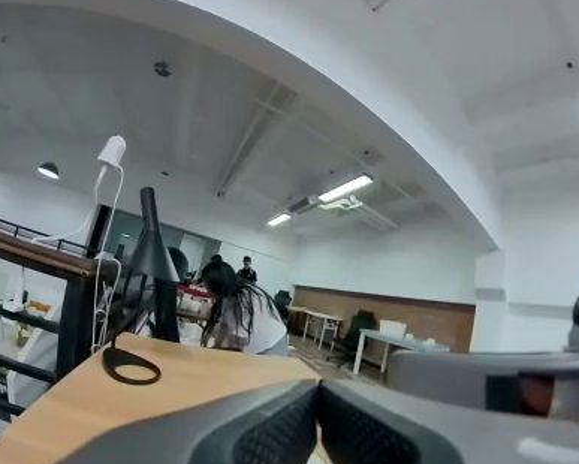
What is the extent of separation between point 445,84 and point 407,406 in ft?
9.310

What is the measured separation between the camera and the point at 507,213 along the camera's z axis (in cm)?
226.5

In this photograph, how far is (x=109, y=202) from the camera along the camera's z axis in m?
4.267

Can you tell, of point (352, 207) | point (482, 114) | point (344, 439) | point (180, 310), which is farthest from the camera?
point (352, 207)

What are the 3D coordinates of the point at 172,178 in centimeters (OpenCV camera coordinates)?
(-255.5, -120.7, 475.2)

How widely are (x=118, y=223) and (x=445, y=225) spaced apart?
6.479 meters

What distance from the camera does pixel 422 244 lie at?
343.6 cm

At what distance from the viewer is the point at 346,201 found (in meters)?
3.638

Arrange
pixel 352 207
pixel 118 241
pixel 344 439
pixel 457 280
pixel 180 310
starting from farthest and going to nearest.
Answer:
1. pixel 118 241
2. pixel 352 207
3. pixel 457 280
4. pixel 180 310
5. pixel 344 439

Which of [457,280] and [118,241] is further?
[118,241]

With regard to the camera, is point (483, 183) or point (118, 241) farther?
point (118, 241)

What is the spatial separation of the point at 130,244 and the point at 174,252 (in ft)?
14.444

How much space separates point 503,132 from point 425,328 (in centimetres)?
290.0

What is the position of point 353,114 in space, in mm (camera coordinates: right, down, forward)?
(360, -695, 1236)

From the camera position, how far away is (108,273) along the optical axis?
753 mm

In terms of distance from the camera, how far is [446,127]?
170.4 cm

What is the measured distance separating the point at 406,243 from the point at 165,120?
4.547 m

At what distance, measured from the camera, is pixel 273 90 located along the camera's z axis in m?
2.503

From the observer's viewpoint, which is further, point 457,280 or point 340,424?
point 457,280

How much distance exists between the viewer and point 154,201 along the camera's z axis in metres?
0.634

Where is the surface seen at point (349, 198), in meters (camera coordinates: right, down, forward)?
(0.958, -0.559, 3.583)

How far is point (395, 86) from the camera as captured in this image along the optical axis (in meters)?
1.376

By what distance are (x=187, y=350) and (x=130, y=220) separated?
5.070 m
